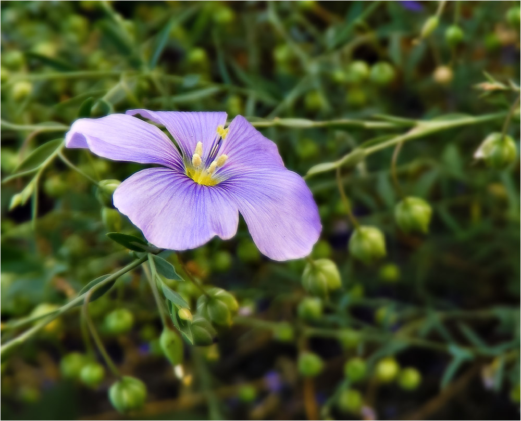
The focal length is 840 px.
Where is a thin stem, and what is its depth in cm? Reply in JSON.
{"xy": [97, 336], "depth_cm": 11.6}
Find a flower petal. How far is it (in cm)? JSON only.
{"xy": [175, 208], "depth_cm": 10.9}
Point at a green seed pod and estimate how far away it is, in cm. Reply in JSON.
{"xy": [218, 306], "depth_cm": 11.5}
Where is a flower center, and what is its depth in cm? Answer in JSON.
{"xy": [206, 168], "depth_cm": 12.6}
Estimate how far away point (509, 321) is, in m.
0.163
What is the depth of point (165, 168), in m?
0.117
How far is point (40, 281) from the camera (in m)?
0.150
